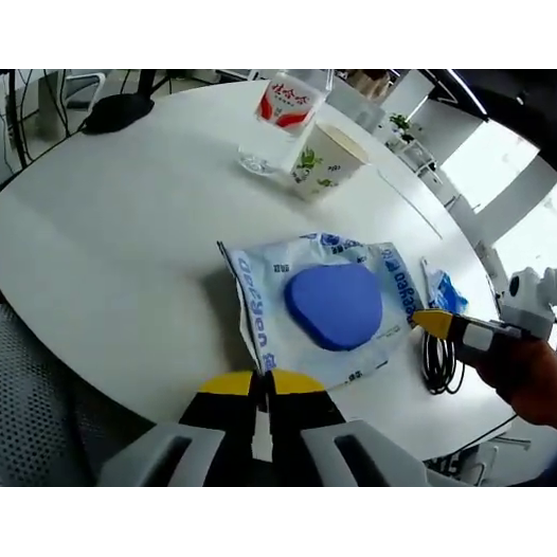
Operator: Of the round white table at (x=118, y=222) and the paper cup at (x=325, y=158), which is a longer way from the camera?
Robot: the paper cup
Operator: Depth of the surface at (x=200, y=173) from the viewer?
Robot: approx. 19.1 centimeters
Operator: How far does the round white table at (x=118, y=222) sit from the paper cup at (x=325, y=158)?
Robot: approx. 19.1 centimeters
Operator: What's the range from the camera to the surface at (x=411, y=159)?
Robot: approx. 261.5 centimeters
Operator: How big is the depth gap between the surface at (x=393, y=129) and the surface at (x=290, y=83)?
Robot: approx. 250.1 centimeters
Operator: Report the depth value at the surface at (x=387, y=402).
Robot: approx. 17.0 centimeters
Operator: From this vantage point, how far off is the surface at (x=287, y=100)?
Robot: approx. 15.3 centimeters
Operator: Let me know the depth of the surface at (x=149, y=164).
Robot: approx. 16.7 centimeters
